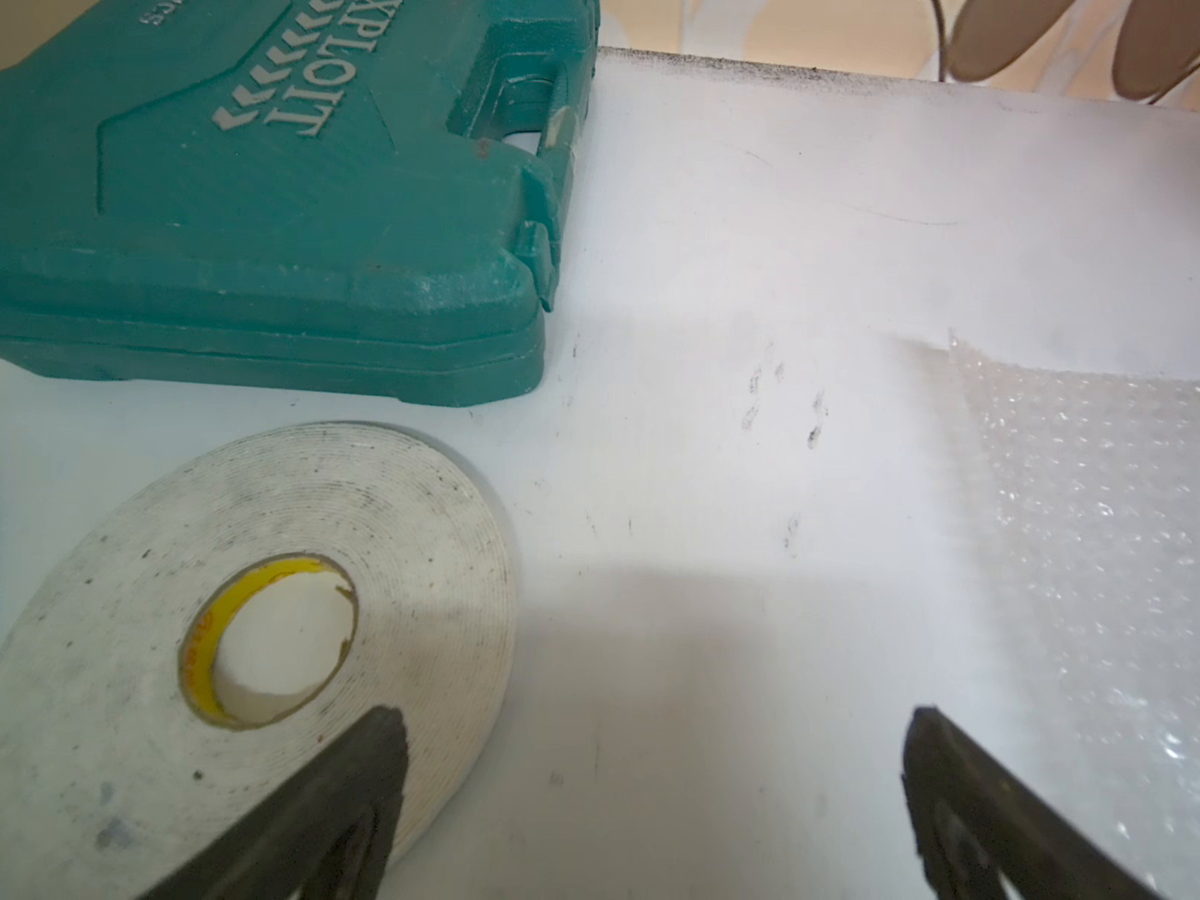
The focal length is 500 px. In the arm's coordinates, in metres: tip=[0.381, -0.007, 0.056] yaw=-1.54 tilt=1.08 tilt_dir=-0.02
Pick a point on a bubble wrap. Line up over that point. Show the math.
Bubble wrap: pixel (1184, 535)
Spot straight below the gripper: (638, 753)
Offset right in the image ≈ 0.190 m
Offset up in the image ≈ 0.062 m
Image right, in the arm's axes = (cos(yaw), sin(yaw)) = (cos(-1.54), sin(-1.54)) = (0.031, -1.000)
Image up, in the arm's axes = (-sin(yaw), cos(yaw)) = (1.000, 0.031)
Move = offset right * image right + offset up * image up = 0.190 * (0.031, -1.000) + 0.062 * (1.000, 0.031) = (0.068, -0.188) m
Target = tip + move = (0.381, -0.007) + (0.068, -0.188) = (0.449, -0.195) m
Length of the move = sqrt(0.068^2 + (-0.188)^2) = 0.200 m
Lined up already (within 0.02 m)? 0.200 >= 0.02, so no
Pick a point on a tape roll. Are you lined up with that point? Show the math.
Tape roll: pixel (114, 779)
Spot straight below the gripper: (638, 753)
Offset right in the image ≈ -0.121 m
Offset up in the image ≈ -0.005 m
Image right, in the arm's axes = (cos(yaw), sin(yaw)) = (cos(-1.54), sin(-1.54)) = (0.031, -1.000)
Image up, in the arm's axes = (-sin(yaw), cos(yaw)) = (1.000, 0.031)
Move = offset right * image right + offset up * image up = -0.121 * (0.031, -1.000) + (-0.005) * (1.000, 0.031) = (-0.009, 0.121) m
Target = tip + move = (0.381, -0.007) + (-0.009, 0.121) = (0.372, 0.114) m
Length of the move = sqrt((-0.009)^2 + 0.121^2) = 0.121 m
Lined up (within 0.02 m)? 0.121 >= 0.02, so no
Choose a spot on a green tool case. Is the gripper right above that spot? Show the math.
Green tool case: pixel (239, 195)
Spot straight below the gripper: (638, 753)
Offset right in the image ≈ -0.123 m
Offset up in the image ≈ 0.128 m
Image right, in the arm's axes = (cos(yaw), sin(yaw)) = (cos(-1.54), sin(-1.54)) = (0.031, -1.000)
Image up, in the arm's axes = (-sin(yaw), cos(yaw)) = (1.000, 0.031)
Move = offset right * image right + offset up * image up = -0.123 * (0.031, -1.000) + 0.128 * (1.000, 0.031) = (0.124, 0.127) m
Target = tip + move = (0.381, -0.007) + (0.124, 0.127) = (0.505, 0.120) m
Length of the move = sqrt(0.124^2 + 0.127^2) = 0.177 m
Lined up (within 0.02 m)? 0.177 >= 0.02, so no
